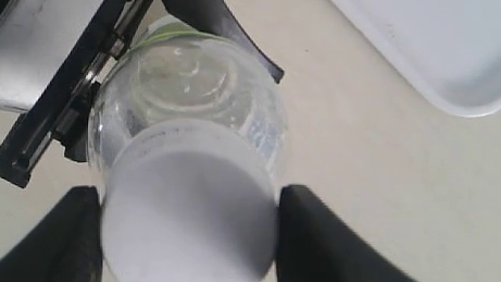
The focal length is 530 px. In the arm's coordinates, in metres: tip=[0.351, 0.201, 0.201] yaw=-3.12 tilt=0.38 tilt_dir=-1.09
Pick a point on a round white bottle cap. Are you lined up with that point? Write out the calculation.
Round white bottle cap: at (188, 234)
Where the gripper would land: (191, 226)
Offset right in the image ~ 0.001 m
Offset up in the image ~ 0.001 m
Image right, in the arm's axes = (cos(yaw), sin(yaw)) = (cos(-3.12), sin(-3.12)) = (-1.000, -0.022)
Image up, in the arm's axes = (-sin(yaw), cos(yaw)) = (0.022, -1.000)
Move = offset right * image right + offset up * image up = 0.001 * (-1.000, -0.022) + 0.001 * (0.022, -1.000) = (-0.001, -0.001) m
Goal = tip + move = (0.351, 0.201) + (-0.001, -0.001) = (0.350, 0.200) m
Length of the move = sqrt((-0.001)**2 + (-0.001)**2) = 0.001 m
Lined up (within 0.02 m)? 0.001 < 0.02, so yes
